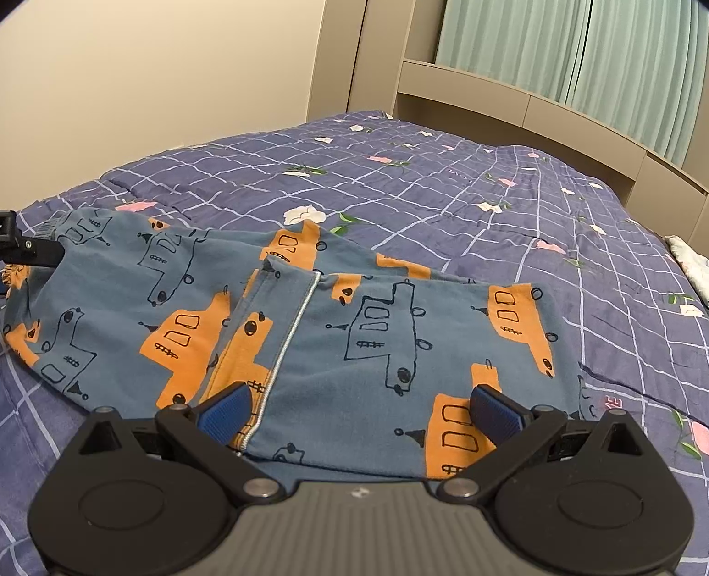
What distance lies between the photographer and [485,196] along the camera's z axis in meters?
0.537

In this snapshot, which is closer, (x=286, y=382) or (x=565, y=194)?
(x=286, y=382)

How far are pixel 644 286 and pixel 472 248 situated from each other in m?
0.281

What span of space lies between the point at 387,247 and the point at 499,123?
1.710 m

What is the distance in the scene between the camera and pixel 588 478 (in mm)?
47

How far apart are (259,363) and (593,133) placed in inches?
72.52

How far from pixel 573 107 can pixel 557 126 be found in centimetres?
49.1

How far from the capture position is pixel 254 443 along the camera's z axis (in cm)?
12.4

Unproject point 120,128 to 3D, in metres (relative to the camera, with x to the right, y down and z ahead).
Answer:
(-0.889, -0.623, 0.965)

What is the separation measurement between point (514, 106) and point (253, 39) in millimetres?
1325

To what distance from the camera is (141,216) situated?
0.238 metres

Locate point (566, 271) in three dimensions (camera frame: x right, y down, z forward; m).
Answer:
(0.222, -0.020, 0.308)

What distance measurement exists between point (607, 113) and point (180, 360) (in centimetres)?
236.2

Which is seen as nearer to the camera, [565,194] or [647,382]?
[647,382]

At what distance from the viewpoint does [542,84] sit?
1.587m

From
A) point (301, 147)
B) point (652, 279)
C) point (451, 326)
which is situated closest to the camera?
point (451, 326)

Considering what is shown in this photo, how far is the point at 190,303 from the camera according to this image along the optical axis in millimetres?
207

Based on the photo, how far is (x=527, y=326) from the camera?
0.211 meters

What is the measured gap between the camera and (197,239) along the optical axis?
247mm

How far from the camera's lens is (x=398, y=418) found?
13.5 cm

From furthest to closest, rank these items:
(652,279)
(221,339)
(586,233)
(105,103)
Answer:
(105,103), (586,233), (652,279), (221,339)

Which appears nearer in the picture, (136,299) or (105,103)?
(136,299)

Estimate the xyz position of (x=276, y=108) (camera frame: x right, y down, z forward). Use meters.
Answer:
(-0.436, -1.000, 1.674)
